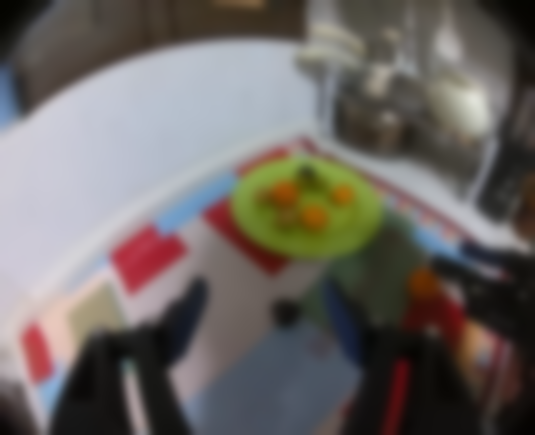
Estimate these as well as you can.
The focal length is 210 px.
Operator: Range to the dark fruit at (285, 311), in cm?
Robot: roughly 18 centimeters
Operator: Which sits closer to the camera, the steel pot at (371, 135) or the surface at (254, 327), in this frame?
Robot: the surface at (254, 327)
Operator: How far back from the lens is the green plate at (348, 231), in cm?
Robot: roughly 25 centimeters
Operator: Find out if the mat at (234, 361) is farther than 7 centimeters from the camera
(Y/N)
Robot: Y
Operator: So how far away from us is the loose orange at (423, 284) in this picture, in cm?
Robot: roughly 17 centimeters
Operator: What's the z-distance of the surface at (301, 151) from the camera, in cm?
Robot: roughly 41 centimeters
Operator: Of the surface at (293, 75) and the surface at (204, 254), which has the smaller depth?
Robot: the surface at (204, 254)
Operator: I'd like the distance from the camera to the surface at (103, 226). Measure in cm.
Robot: roughly 23 centimeters
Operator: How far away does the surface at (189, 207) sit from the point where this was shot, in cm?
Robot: roughly 30 centimeters
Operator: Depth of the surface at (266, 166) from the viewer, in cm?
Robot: roughly 35 centimeters
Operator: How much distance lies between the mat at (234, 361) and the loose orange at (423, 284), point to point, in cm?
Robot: roughly 21 centimeters
